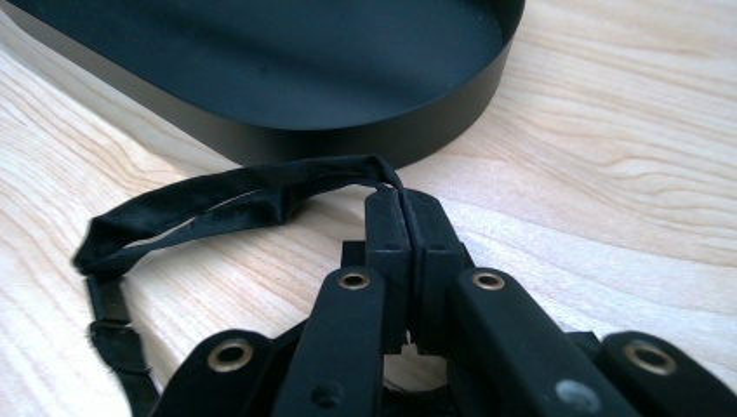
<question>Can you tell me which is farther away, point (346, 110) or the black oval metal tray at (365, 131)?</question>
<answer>Point (346, 110).</answer>
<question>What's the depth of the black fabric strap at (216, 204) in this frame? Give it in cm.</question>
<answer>11.6 cm.</answer>
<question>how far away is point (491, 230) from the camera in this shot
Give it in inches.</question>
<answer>5.1 in.</answer>
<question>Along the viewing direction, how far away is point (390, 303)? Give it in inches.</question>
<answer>3.2 in.</answer>
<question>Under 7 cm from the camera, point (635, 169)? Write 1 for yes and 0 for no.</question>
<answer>0</answer>
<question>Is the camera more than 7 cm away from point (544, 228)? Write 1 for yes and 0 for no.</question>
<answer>1</answer>
